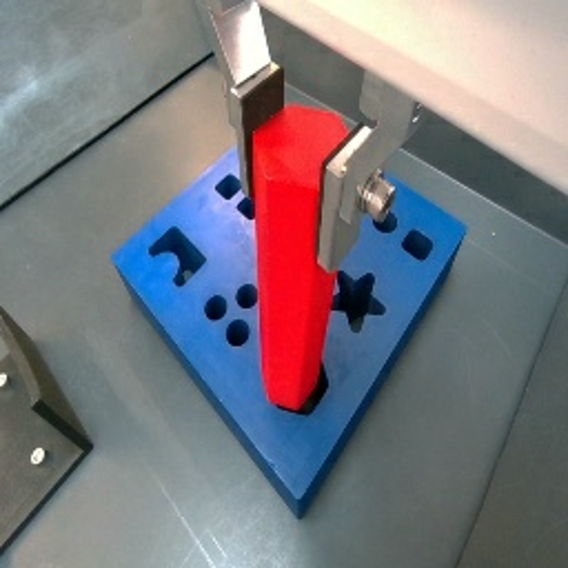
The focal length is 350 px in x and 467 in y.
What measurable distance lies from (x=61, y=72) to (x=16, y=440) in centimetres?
36.3

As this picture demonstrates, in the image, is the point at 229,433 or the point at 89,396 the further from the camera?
the point at 89,396

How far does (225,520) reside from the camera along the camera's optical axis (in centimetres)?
25.8

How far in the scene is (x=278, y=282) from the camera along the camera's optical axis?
146 mm

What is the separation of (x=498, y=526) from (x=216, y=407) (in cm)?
20.7

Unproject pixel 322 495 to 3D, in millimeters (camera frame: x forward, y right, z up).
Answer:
(262, 34, -121)

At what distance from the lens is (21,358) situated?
26.4 cm

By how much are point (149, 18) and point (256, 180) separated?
503 mm

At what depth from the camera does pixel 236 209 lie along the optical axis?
13.22 inches

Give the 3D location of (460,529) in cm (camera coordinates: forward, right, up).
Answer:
(24.8, 13.2, -13.3)

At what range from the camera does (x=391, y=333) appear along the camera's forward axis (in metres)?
0.266

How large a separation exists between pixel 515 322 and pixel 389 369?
13.6 cm

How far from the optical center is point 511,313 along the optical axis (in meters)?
0.325

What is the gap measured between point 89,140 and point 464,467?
0.528 meters

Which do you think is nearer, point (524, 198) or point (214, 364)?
point (214, 364)

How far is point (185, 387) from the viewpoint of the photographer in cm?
30.9

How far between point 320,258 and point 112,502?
0.243 m

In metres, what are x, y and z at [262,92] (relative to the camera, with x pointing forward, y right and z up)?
(0.127, -0.005, 0.053)

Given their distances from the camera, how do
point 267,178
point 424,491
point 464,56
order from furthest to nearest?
point 424,491 > point 267,178 > point 464,56

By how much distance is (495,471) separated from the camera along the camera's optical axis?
253 millimetres

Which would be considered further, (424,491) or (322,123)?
(424,491)

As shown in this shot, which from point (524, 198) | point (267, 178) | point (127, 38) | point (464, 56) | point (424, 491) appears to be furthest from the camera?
point (127, 38)

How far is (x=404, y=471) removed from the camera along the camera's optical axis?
267 mm
